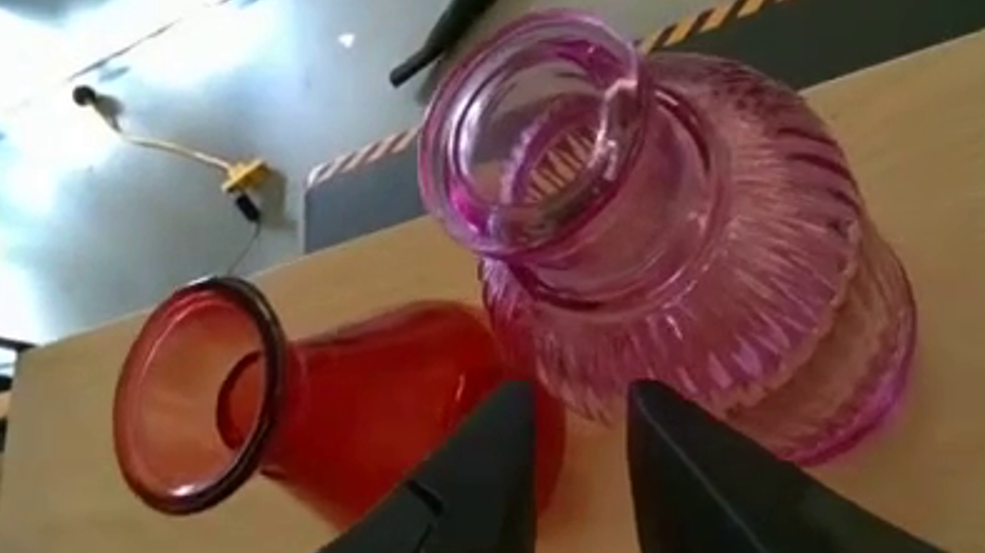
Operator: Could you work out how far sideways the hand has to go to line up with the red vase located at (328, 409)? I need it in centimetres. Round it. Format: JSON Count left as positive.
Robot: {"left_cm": 5}
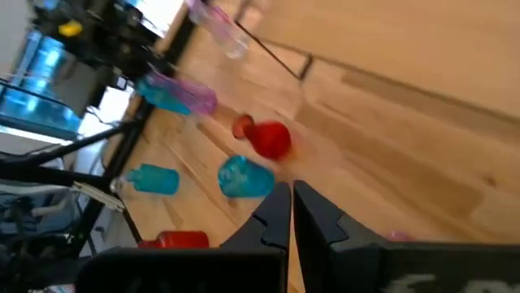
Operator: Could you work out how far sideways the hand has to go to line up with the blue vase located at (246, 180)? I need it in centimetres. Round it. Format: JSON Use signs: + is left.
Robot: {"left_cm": 4}
